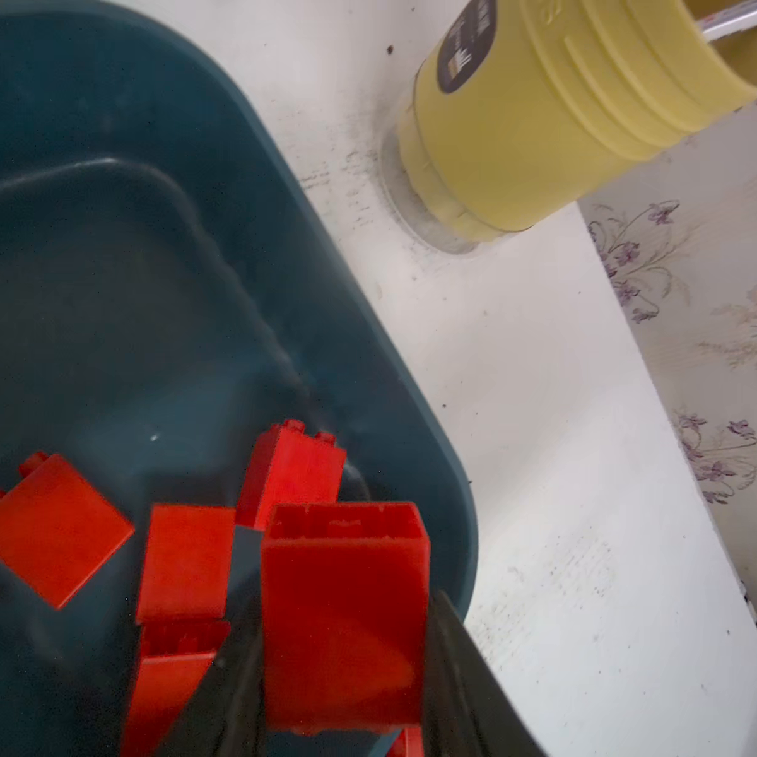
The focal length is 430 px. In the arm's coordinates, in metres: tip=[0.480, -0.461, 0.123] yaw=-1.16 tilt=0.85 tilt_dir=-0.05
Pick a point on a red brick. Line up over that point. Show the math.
Red brick: pixel (342, 648)
Where the gripper would land: (345, 619)
Gap right in the image ≈ -0.007 m
Gap up in the image ≈ -0.003 m
Image right, in the arm's axes = (cos(yaw), sin(yaw)) = (cos(-1.16), sin(-1.16)) = (0.399, -0.917)
Image up, in the arm's axes = (-sin(yaw), cos(yaw)) = (0.917, 0.399)
Move = gap right × image right + gap up × image up = -0.007 × (0.399, -0.917) + (-0.003) × (0.917, 0.399) = (-0.006, 0.005) m
Goal = tip + move = (0.480, -0.461) + (-0.006, 0.005) = (0.474, -0.456) m
Length of the move = √((-0.006)² + 0.005²) = 0.008 m
Lined up already (within 0.02 m)? 0.008 < 0.02, so yes
